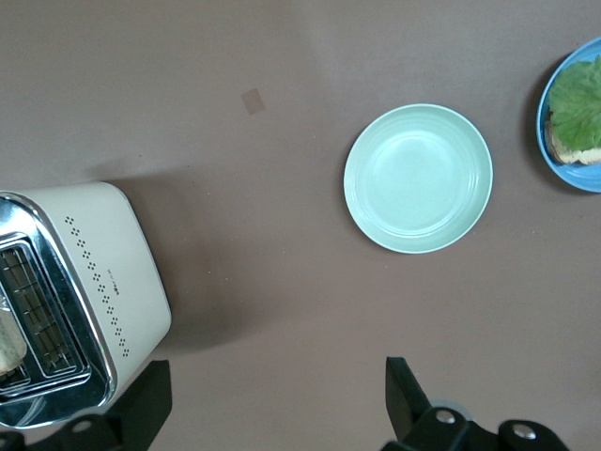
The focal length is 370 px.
Using camera axes x right, y down, z forward, what displacement in millimetres would take the gripper's fingertips to the toaster?

[-211, 17, 202]

